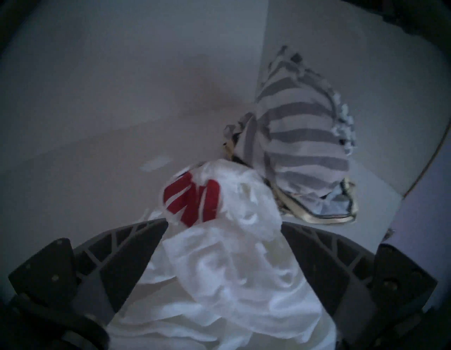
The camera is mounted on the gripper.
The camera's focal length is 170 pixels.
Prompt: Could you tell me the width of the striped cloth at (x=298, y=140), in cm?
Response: 13.6 centimetres

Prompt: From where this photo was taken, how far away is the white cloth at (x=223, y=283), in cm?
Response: 14.1 centimetres

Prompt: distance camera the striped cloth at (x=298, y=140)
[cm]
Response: 17.9 centimetres

